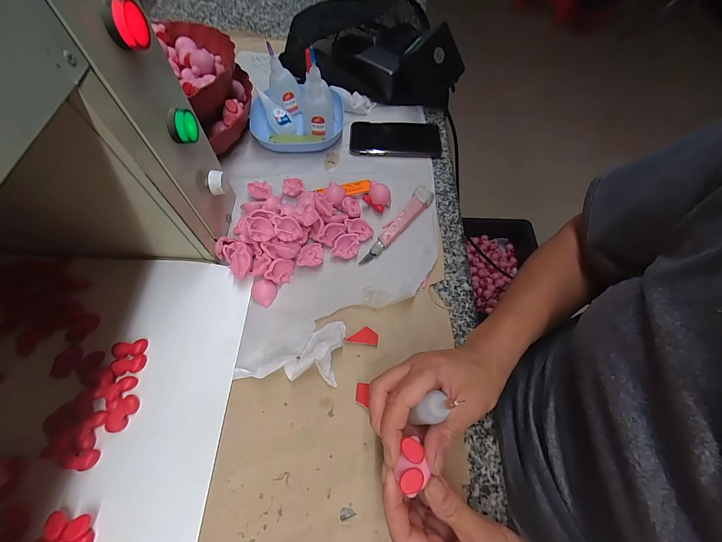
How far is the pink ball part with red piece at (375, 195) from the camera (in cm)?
41.0
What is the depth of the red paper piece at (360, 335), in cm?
33.2
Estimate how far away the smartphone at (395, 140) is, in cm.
47.7
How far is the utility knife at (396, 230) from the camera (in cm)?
39.9
